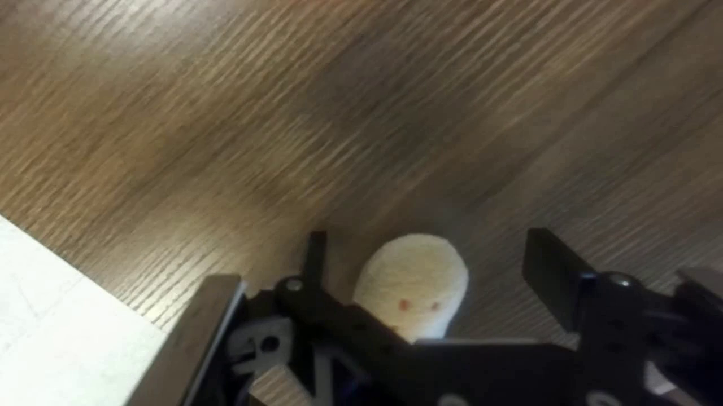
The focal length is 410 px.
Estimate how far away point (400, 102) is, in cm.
14.6
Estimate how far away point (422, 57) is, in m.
0.141
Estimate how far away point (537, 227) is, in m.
0.168
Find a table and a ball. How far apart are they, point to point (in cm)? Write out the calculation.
Table: at (593, 140), depth ~ 15.4 cm
Ball: at (415, 282), depth ~ 15.4 cm
Offset across the image ~ 8.5 cm
Depth offset = 15.4 - 15.4 = 0.0 cm
Total distance = sqrt(offset across the image**2 + depth offset**2) = sqrt(8.5**2 + 0.0**2) = 8.5 cm
